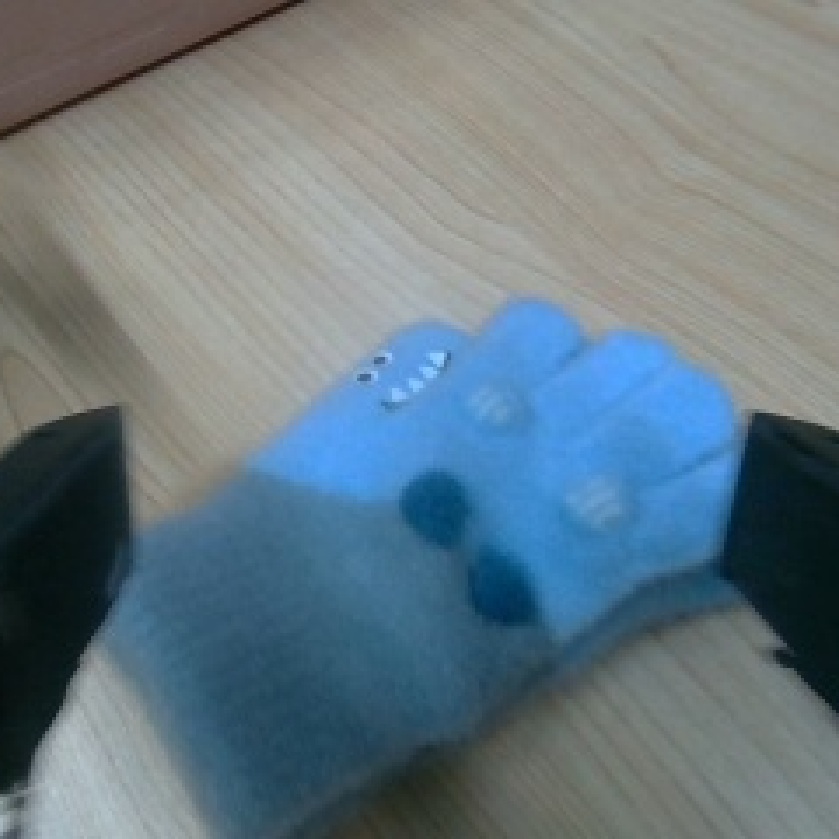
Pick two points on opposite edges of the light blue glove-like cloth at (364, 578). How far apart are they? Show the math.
True span ~ 12.8 cm
Endpoints: (149, 699), (716, 381)
Span in the image = sqrt((716 - 149)**2 + (699 - 381)**2) = 650 px
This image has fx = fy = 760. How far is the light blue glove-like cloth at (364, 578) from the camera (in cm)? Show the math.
Depth = focal length * true span / span in the image = 760 * 12.8 / 650 = 15.0 cm
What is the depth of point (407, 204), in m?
0.219
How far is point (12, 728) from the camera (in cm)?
6.6
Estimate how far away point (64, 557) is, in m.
0.075
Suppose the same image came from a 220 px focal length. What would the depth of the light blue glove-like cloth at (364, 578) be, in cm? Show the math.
Depth = focal length * true span / span in the image = 220 * 12.8 / 650 = 4.3 cm
